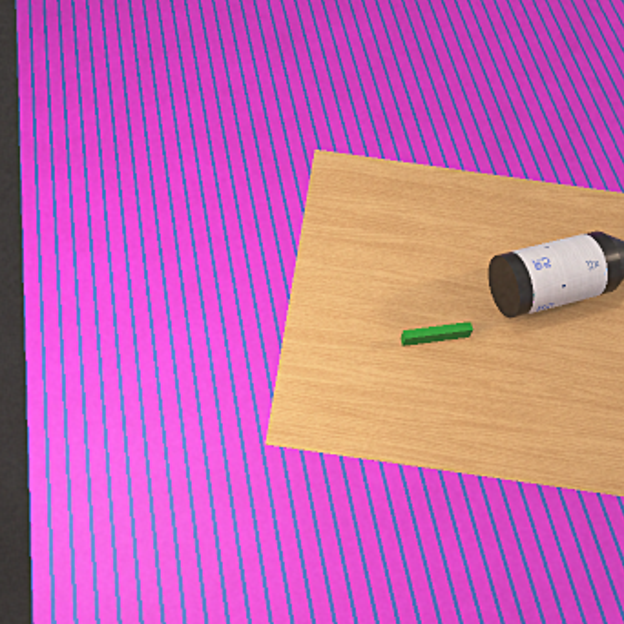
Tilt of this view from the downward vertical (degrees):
29
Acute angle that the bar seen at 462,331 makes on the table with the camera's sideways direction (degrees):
10
